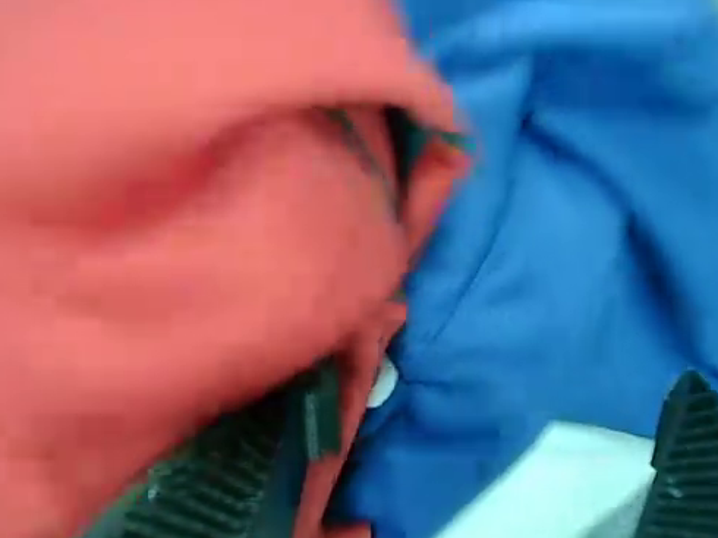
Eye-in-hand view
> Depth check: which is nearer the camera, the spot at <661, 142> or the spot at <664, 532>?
the spot at <664, 532>
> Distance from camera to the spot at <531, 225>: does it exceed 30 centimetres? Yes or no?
no
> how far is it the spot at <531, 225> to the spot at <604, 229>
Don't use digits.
two centimetres
